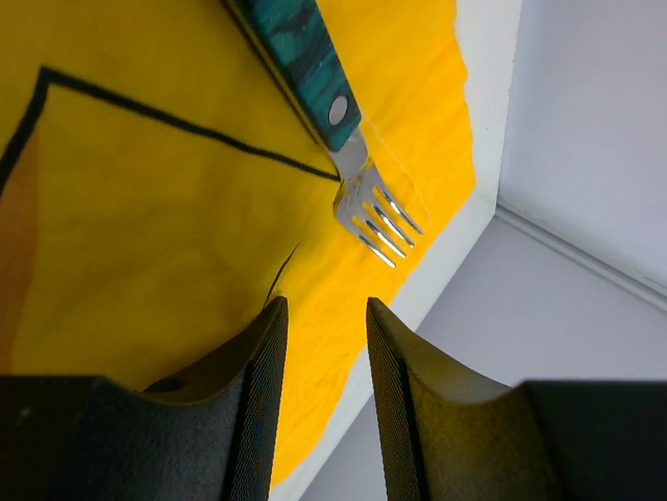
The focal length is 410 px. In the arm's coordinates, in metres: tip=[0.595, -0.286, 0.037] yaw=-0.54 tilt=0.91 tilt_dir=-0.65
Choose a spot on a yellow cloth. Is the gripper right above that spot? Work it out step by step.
Yellow cloth: at (149, 234)
Spot straight below the gripper: (305, 288)
Gap right in the picture ≈ -0.038 m
Gap up in the picture ≈ 0.074 m
Picture right, in the arm's axes = (cos(yaw), sin(yaw)) = (cos(-0.54), sin(-0.54)) = (0.858, -0.514)
Picture up, in the arm's axes = (-sin(yaw), cos(yaw)) = (0.514, 0.858)
Move = gap right × picture right + gap up × picture up = -0.038 × (0.858, -0.514) + 0.074 × (0.514, 0.858) = (0.005, 0.083) m
Target = tip + move = (0.595, -0.286) + (0.005, 0.083) = (0.600, -0.203) m
Distance to move = √(0.005² + 0.083²) = 0.083 m
Lined up (within 0.02 m)? 0.083 ≥ 0.02, so no
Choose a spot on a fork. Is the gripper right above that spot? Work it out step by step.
Fork: at (286, 30)
Spot straight below the gripper: (305, 288)
Gap right in the picture ≈ -0.004 m
Gap up in the picture ≈ 0.099 m
Picture right, in the arm's axes = (cos(yaw), sin(yaw)) = (cos(-0.54), sin(-0.54)) = (0.858, -0.514)
Picture up, in the arm's axes = (-sin(yaw), cos(yaw)) = (0.514, 0.858)
Move = gap right × picture right + gap up × picture up = -0.004 × (0.858, -0.514) + 0.099 × (0.514, 0.858) = (0.047, 0.087) m
Target = tip + move = (0.595, -0.286) + (0.047, 0.087) = (0.642, -0.199) m
Distance to move = √(0.047² + 0.087²) = 0.099 m
Lined up (within 0.02 m)? 0.099 ≥ 0.02, so no
